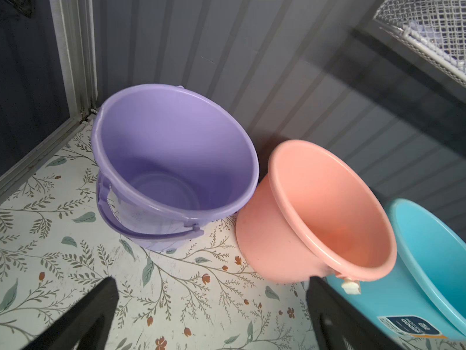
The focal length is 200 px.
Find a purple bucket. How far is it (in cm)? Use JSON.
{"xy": [176, 158], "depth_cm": 38.4}
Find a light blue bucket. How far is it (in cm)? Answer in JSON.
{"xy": [431, 299], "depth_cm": 26.0}
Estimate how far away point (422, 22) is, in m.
0.197
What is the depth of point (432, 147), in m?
0.388
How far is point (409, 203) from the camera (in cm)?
36.6
